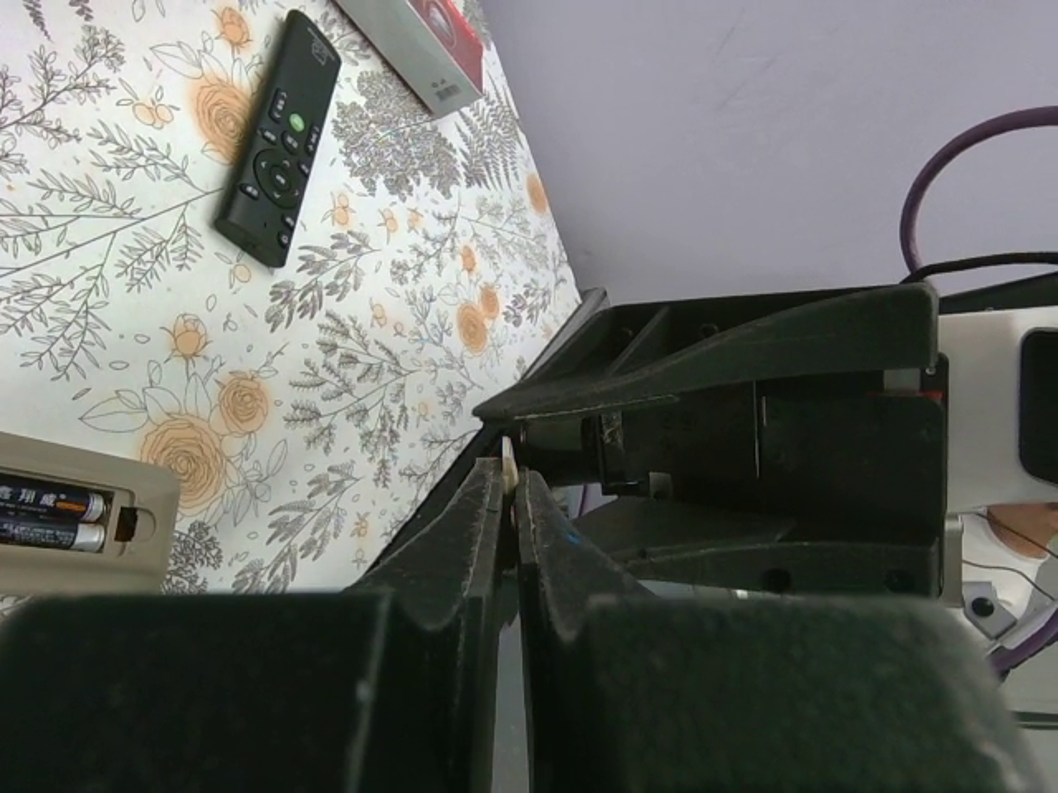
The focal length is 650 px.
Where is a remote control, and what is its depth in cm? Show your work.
Location: (270, 180)
Opposite edges: (246, 127), (316, 148)
Size in pixels = sqrt((316 - 246)^2 + (148 - 127)^2) = 73 px
True size: about 3.7 cm
Distance from the camera = focal length * true size / size in pixels = 650 * 3.7 / 73 = 32.9 cm
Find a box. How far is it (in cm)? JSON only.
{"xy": [424, 37], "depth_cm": 42.4}
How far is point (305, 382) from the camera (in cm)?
33.7
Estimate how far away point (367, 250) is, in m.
0.399
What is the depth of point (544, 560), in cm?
9.1
